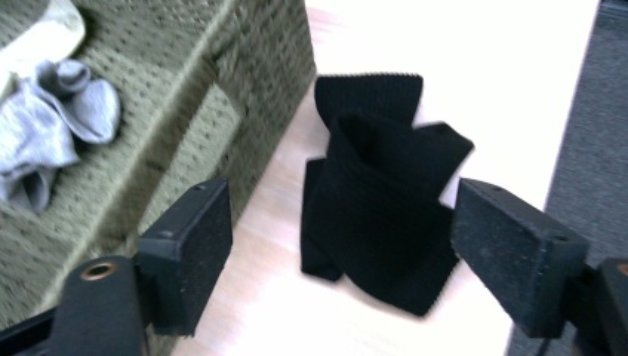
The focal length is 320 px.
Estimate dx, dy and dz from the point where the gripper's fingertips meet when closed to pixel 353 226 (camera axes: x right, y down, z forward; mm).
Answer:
(15, 22, 79)

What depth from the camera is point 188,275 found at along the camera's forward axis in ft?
0.227

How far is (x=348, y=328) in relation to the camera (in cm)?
20.7

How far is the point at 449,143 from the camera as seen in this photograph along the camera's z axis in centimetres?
20.7

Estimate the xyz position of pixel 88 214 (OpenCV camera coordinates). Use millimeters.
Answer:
(-179, 29, 254)

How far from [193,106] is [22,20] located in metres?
0.338

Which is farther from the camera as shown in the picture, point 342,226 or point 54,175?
point 54,175

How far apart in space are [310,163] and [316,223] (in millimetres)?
49

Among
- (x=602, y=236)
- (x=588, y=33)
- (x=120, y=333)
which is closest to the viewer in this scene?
(x=120, y=333)

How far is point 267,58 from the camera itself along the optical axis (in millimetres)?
190

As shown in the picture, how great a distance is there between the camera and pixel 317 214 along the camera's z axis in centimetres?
20.5

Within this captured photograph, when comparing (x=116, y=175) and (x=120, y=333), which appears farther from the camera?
(x=116, y=175)

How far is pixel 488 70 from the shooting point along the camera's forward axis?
248 millimetres

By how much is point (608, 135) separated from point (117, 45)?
1084 millimetres

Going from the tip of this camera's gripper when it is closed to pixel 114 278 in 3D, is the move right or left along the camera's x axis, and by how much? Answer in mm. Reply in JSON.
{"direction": "left", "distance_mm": 46}

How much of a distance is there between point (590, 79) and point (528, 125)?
0.915 meters

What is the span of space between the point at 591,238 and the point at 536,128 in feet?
2.484

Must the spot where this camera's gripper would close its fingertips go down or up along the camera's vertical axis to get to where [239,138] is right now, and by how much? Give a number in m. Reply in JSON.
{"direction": "up", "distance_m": 0.030}

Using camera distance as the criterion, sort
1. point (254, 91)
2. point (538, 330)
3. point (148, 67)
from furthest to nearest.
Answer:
point (148, 67) > point (254, 91) > point (538, 330)

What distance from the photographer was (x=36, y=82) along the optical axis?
23.8 centimetres

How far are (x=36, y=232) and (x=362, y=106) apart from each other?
0.275 metres

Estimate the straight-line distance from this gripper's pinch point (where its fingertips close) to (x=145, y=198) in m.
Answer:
0.085

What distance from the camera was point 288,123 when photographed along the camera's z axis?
254 mm

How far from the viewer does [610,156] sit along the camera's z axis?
31.95 inches

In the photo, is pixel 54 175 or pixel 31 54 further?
pixel 31 54

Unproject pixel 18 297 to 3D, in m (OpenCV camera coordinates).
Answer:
(-0.222, 0.090, 0.241)

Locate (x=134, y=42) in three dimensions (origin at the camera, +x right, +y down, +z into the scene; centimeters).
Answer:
(-17.0, -12.8, 30.2)
